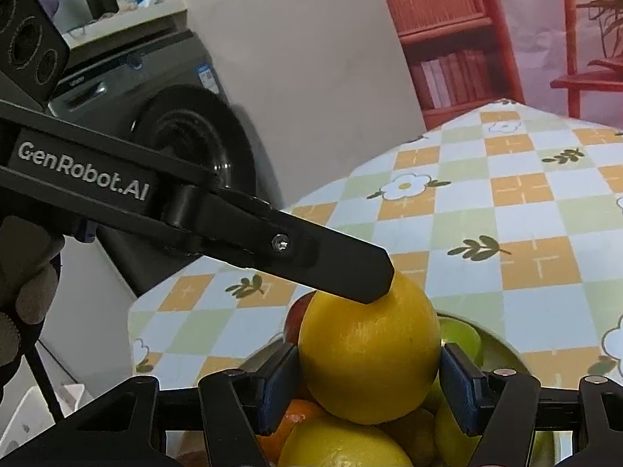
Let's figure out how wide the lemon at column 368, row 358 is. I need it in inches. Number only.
1.7
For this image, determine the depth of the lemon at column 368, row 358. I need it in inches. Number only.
4.6
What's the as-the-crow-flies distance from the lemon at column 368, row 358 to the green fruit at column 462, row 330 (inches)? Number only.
3.6
